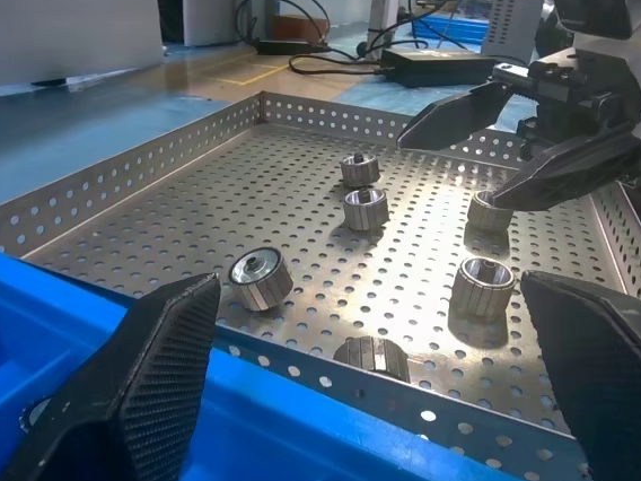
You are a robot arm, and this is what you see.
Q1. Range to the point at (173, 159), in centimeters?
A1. 43.5cm

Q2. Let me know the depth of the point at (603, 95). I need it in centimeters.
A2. 21.8cm

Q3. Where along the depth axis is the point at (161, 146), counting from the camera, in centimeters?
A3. 41.9cm

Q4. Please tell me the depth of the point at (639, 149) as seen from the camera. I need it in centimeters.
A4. 20.6cm

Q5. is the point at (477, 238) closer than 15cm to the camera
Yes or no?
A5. No

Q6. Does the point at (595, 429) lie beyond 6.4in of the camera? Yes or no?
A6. No

